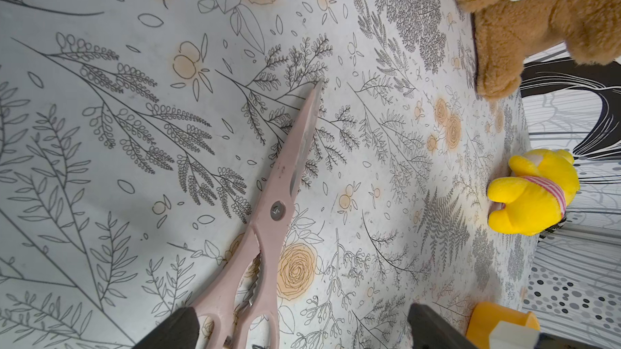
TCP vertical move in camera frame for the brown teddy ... up
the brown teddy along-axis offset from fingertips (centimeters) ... 24.6
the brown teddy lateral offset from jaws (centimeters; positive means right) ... +25.5
